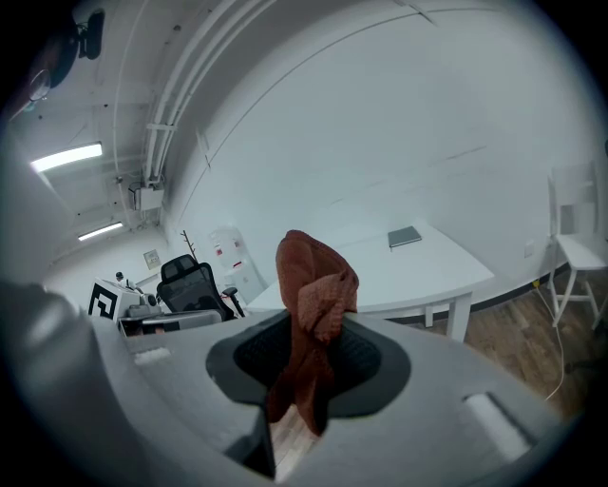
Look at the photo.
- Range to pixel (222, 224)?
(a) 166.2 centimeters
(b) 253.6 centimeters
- (a)
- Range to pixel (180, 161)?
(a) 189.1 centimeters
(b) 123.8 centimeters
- (a)
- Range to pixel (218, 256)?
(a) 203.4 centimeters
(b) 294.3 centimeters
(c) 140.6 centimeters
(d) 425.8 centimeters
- (c)
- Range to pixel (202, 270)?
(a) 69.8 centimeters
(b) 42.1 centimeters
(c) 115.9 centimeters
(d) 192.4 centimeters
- (c)
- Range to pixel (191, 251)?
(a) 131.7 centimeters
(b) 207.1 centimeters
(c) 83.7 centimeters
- (b)
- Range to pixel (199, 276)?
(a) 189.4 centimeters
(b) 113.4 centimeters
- (b)
